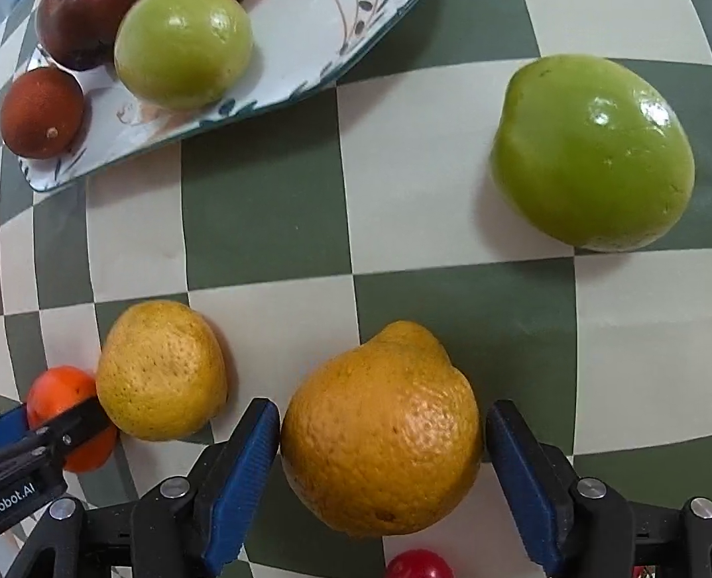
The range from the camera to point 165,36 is 0.110 m.
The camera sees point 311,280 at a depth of 0.157 m.
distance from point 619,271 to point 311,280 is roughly 0.114 m
